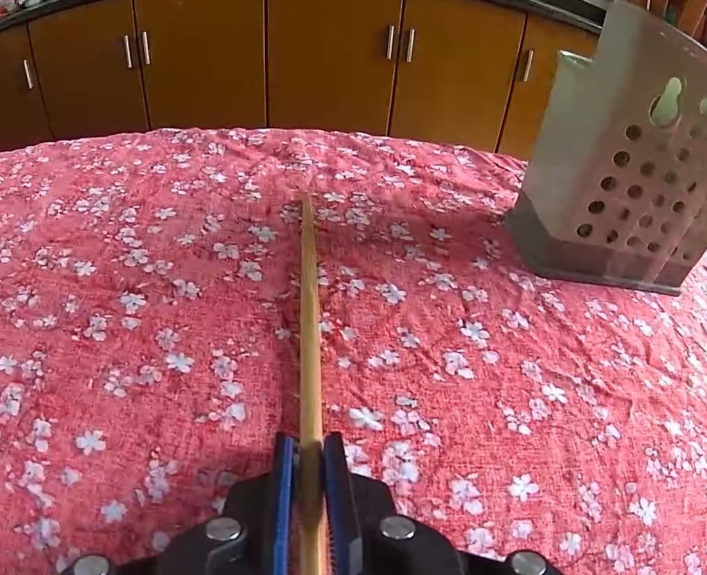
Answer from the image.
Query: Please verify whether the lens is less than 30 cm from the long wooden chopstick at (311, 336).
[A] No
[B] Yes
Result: [B] Yes
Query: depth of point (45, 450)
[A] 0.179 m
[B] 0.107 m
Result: [B] 0.107 m
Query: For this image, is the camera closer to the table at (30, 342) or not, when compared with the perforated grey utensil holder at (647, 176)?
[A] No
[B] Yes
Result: [B] Yes
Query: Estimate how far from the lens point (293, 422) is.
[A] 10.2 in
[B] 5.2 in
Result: [B] 5.2 in
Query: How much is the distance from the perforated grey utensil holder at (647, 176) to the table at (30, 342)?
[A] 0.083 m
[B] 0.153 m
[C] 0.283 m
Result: [C] 0.283 m
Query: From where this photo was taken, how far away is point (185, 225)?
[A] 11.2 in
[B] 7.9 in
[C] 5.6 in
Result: [B] 7.9 in
